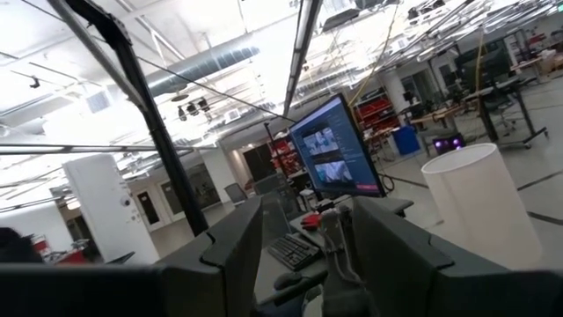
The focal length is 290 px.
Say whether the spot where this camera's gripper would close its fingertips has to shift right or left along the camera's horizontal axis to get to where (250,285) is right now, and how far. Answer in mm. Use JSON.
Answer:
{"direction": "left", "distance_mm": 20}

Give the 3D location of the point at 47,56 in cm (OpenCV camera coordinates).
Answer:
(-243.3, -107.5, 294.1)

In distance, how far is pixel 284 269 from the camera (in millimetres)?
1284

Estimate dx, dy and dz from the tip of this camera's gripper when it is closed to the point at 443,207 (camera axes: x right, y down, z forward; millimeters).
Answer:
(351, 86, 524)

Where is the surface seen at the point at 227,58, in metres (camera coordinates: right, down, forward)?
(-0.698, -1.301, 3.649)

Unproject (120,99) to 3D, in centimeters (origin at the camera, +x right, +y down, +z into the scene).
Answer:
(-206.2, -78.0, 361.5)

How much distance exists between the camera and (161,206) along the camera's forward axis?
17.339 ft

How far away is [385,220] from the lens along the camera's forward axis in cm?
8.3

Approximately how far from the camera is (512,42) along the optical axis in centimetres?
511.6

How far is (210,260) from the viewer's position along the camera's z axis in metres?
0.060

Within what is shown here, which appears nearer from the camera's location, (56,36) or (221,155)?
(56,36)

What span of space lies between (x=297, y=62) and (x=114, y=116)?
2557mm

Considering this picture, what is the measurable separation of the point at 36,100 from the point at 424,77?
620.0 centimetres

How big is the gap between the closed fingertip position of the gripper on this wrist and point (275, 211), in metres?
2.015

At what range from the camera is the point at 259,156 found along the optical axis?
5.621 m

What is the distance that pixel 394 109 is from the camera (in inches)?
228.55

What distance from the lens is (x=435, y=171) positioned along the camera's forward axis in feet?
2.139

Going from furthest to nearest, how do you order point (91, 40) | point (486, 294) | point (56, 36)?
point (56, 36)
point (91, 40)
point (486, 294)

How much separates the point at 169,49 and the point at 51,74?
1.317m

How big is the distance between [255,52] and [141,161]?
10.102ft

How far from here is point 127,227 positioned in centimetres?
434.4

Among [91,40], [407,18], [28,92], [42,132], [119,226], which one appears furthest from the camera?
[407,18]

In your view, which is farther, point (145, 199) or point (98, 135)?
point (145, 199)

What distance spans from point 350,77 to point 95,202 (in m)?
4.926

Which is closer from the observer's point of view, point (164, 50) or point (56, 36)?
point (56, 36)

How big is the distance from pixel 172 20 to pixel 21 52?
1476 mm

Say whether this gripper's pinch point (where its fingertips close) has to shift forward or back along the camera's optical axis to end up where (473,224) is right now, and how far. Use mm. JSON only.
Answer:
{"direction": "forward", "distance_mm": 481}
